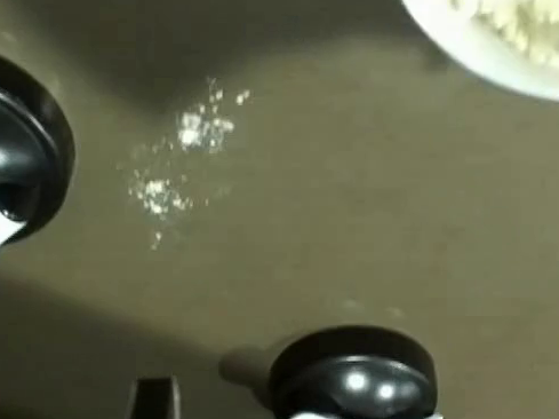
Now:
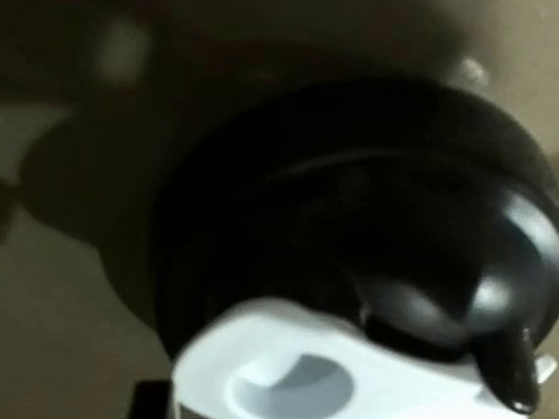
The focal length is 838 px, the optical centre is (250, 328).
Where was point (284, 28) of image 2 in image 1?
[304, 312]
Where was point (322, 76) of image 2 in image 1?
[321, 324]
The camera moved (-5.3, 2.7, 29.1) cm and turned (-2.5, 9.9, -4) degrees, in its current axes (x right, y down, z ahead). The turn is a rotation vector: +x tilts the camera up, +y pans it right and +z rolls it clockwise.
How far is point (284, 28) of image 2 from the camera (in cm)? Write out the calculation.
Match in image 1: (304, 312)
Lens distortion: small
Without the rotation = (304, 312) rotated by (2.5, -9.9, 4) degrees = (161, 274)
Parallax in y = 274 - 28 = 246 px
Pixels from centre = 274 - 328 = -54 px
Depth = (focal length * move down - pixels from centre * move ahead) / parallax = (838 * 2.7 - (-54) * 29.1) / 246 = (2262.6 - (-1571.4)) / 246 = 3834 / 246 = 15.6 cm
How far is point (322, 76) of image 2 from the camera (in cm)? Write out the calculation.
Match in image 1: (321, 324)
Lens distortion: small
Without the rotation = (321, 324) rotated by (2.5, -9.9, 4) degrees = (177, 287)
Parallax in y = 287 - 76 = 211 px
Pixels from centre = 287 - 328 = -41 px
Depth = (focal length * move down - pixels from centre * move ahead) / parallax = (838 * 2.7 - (-41) * 29.1) / 211 = (2262.6 - (-1193.1)) / 211 = 3455.7 / 211 = 16.4 cm
